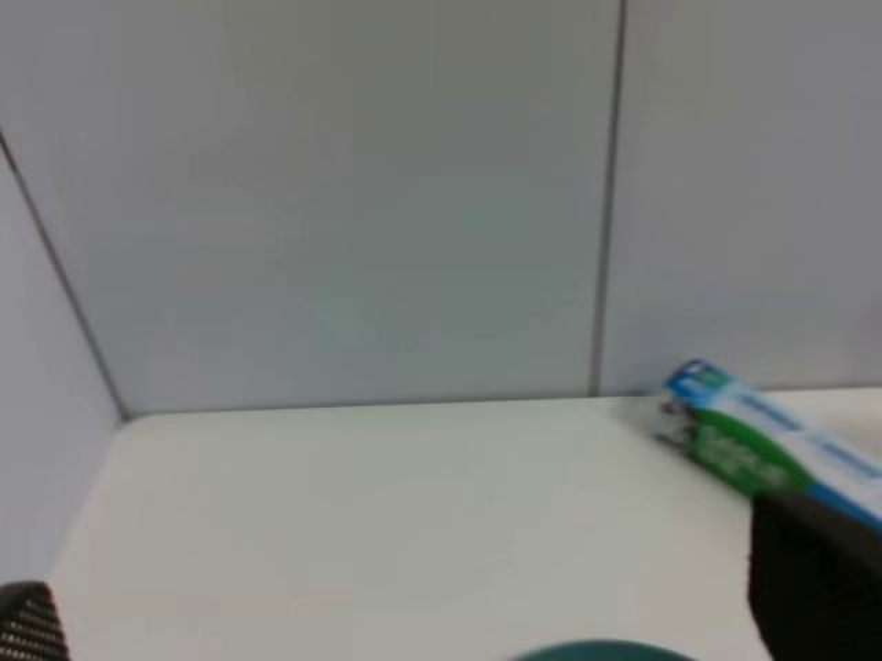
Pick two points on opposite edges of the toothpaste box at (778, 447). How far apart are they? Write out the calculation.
True size ≈ 6.4 cm
Endpoints: (750, 495), (796, 418)
Apparent size = sqrt((796 - 750)^2 + (495 - 418)^2) = 90 px
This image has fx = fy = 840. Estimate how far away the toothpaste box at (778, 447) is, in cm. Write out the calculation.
Distance from the camera = focal length * true size / apparent size = 840 * 6.4 / 90 = 59.7 cm
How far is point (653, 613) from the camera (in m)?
0.54
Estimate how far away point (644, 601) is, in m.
0.54
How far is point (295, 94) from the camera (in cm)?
52.9
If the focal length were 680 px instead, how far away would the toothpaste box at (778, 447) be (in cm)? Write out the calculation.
Distance from the camera = focal length * true size / apparent size = 680 * 6.4 / 90 = 48.4 cm
